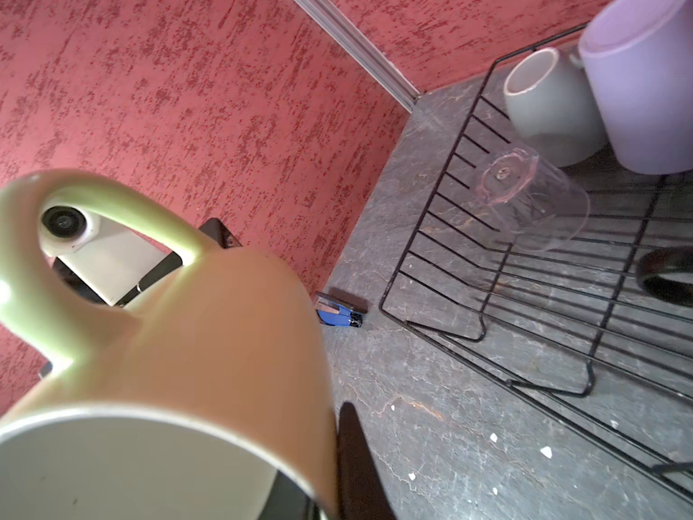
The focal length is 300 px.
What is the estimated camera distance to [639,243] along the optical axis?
313 mm

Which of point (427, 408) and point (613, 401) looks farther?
point (427, 408)

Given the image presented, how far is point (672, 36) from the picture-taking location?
21.9 centimetres

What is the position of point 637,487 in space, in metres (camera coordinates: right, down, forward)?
(0.218, 0.160, 0.257)

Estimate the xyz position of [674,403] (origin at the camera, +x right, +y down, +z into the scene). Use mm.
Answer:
(248, 101, 259)

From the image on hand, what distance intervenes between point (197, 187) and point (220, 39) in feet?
0.932

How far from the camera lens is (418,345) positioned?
0.460 metres

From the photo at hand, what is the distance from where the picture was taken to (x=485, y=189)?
0.336 m

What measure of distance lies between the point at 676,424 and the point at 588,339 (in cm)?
7.6

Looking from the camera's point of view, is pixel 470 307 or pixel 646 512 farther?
pixel 470 307

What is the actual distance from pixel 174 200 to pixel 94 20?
317 millimetres

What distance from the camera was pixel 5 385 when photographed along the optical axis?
542 millimetres

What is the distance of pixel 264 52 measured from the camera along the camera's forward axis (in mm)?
626

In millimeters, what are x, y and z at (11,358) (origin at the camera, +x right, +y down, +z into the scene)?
(-646, 179, 537)

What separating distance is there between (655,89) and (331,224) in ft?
1.995

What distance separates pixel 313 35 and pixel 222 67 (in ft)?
0.711

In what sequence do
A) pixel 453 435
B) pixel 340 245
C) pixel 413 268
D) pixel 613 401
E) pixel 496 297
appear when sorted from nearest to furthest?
pixel 613 401 → pixel 453 435 → pixel 496 297 → pixel 413 268 → pixel 340 245

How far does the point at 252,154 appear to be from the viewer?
660 millimetres

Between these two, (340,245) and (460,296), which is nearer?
(460,296)

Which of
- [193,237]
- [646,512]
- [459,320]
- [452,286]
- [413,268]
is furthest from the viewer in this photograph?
[413,268]

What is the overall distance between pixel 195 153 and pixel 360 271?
0.416 m

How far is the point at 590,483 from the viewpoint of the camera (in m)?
0.276

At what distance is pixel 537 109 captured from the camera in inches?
12.89
